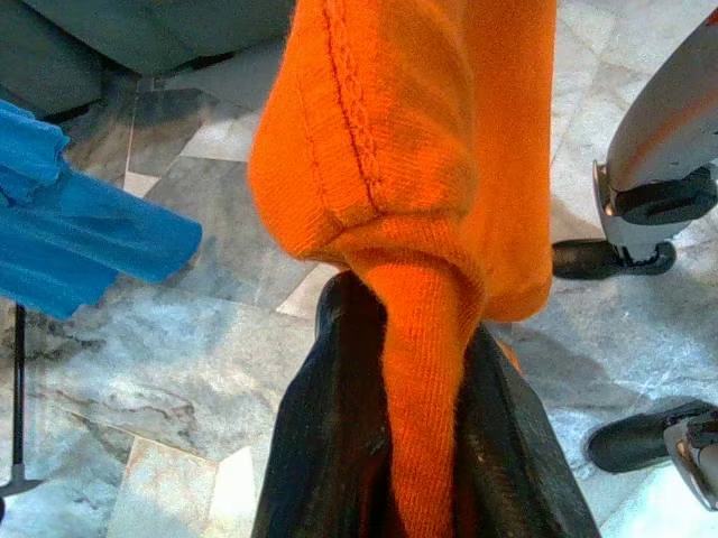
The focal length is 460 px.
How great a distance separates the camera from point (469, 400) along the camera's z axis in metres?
0.062

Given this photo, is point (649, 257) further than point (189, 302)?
No

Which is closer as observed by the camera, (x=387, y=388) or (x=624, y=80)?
(x=387, y=388)

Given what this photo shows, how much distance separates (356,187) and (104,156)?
123.2 centimetres

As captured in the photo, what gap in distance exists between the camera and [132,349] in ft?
3.104

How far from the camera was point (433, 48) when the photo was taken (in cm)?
6.4

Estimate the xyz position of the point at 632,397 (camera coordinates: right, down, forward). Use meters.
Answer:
(0.404, 0.194, 0.670)

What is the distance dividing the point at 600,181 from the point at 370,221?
0.468 m

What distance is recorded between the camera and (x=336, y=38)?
0.198 ft

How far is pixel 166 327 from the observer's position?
3.061 feet

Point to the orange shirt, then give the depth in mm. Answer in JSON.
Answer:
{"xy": [426, 371], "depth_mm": 60}

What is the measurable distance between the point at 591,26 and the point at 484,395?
3.288ft

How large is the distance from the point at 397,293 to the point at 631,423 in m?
0.739

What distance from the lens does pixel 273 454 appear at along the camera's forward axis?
0.207 ft

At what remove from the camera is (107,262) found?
79.9cm

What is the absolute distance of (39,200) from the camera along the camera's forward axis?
2.130ft

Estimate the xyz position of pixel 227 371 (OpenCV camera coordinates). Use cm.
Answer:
(-26.2, 20.1, 87.3)

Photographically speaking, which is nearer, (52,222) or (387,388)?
(387,388)
